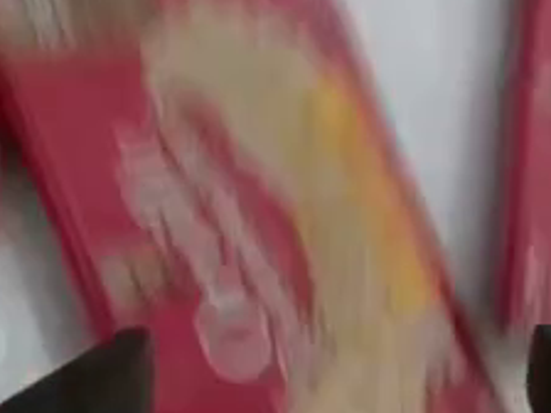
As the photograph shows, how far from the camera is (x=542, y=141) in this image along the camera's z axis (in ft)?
0.696

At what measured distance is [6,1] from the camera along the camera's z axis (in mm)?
149

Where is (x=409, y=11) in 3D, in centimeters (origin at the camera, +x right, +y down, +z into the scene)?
(3.7, -5.5, 22.5)

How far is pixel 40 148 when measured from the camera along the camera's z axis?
0.462 ft

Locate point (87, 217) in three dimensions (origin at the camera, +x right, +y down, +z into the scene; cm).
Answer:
(-3.3, 0.2, 14.0)

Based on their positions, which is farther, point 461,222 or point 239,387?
point 461,222

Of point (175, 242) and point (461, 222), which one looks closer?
point (175, 242)

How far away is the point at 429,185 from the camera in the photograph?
0.211 m

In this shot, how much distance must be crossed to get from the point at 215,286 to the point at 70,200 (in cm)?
3.1

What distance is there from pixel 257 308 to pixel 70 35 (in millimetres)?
63

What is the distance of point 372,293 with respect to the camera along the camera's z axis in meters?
0.167

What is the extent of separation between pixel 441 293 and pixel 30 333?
8.8cm

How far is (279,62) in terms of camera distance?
6.89 inches

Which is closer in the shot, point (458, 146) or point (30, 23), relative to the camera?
point (30, 23)

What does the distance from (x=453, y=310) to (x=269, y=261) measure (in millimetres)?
48

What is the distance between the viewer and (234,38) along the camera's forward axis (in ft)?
0.562

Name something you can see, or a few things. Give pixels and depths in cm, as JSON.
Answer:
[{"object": "bag", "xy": [284, 266], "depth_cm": 15.7}]

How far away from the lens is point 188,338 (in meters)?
0.142
